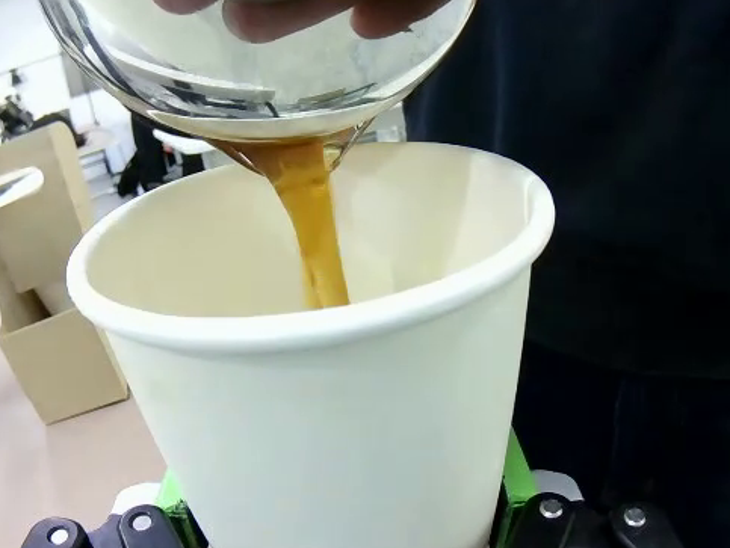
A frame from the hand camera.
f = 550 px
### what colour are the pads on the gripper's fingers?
the pads on the gripper's fingers are bright green.

### Give me the depth of the spot at x=3, y=133.
~68.5 in

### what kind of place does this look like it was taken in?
it looks like an indoor room with white walls, like a lab or workspace.

### depth from camera for the cup at pixel x=339, y=434
~2.7 in

### Please compare the spot at x=365, y=453 and the spot at x=567, y=517 and say which is nearer to the camera.
the spot at x=365, y=453

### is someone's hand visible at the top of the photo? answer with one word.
yes

### Range to the spot at x=53, y=379?
~15.4 in

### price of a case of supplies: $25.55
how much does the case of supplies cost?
the case of supplies costs $25.55.

